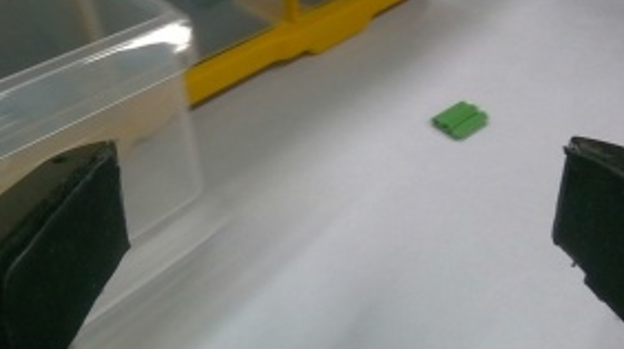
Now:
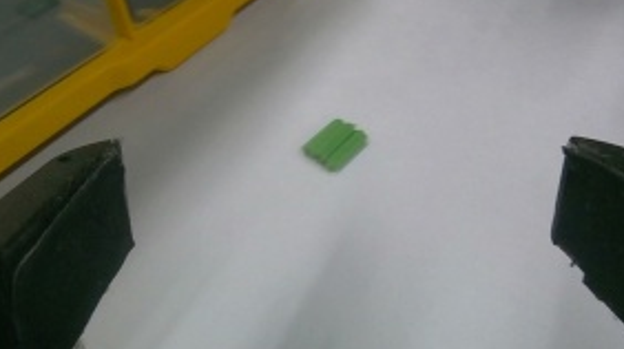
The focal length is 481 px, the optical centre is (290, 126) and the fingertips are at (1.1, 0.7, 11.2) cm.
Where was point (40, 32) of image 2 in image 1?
[218, 12]
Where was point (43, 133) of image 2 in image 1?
[220, 83]
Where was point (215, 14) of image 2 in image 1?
[358, 14]
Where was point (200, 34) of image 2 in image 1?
[343, 29]
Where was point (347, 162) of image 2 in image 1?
[470, 134]
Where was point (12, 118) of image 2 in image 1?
[201, 66]
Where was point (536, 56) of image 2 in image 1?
out of view
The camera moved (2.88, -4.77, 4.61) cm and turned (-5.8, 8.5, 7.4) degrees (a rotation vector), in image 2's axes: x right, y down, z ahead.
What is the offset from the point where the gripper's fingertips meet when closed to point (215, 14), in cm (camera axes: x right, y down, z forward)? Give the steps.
Match in image 1: (358, 14)
Lens distortion: small
Without the rotation = (358, 14) rotated by (5.8, -8.5, -7.4) degrees = (269, -41)
Shift in y = -41 − 14 = -55 px
Pixels from centre = -41 − 126 = -167 px
Depth = (focal length × move down − pixels from centre × move ahead) ÷ shift = (481 × (-4.77) − (-167) × 4.61) ÷ (-55) = (-2294.37 − (-769.87)) ÷ (-55) = -1524.5 ÷ (-55) = 27.7 cm
Right of the camera = (x − centre x) × depth ÷ focal length = (215 − 290) × 27.7 ÷ 481 = -4.3 cm
Down from the camera = (y − centre y) × depth ÷ focal length = (14 − 126) × 27.7 ÷ 481 = -6.4 cm
Offset = (right, down, depth) − fingertips = (-4.3, -6.4, 27.7) − (1.1, 0.7, 11.2) = (-5.4, -7.1, 16.5) cm
Between the fingers? no
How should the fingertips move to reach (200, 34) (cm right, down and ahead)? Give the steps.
Match in image 1: (343, 29)
Lens distortion: small
Without the rotation = (343, 29) rotated by (5.8, -8.5, -7.4) degrees = (256, -24)
Shift in y = -24 − 34 = -58 px
Pixels from centre = -24 − 126 = -150 px
Depth = (focal length × move down − pixels from centre × move ahead) ÷ shift = (481 × (-4.77) − (-150) × 4.61) ÷ (-58) = (-2294.37 − (-691.5)) ÷ (-58) = -1602.87 ÷ (-58) = 27.6 cm
Right of the camera = (x − centre x) × depth ÷ focal length = (200 − 290) × 27.6 ÷ 481 = -5.2 cm
Down from the camera = (y − centre y) × depth ÷ focal length = (34 − 126) × 27.6 ÷ 481 = -5.3 cm
Offset = (right, down, depth) − fingertips = (-5.2, -5.3, 27.6) − (1.1, 0.7, 11.2) = (-6.3, -6.0, 16.4) cm
Between the fingers? no
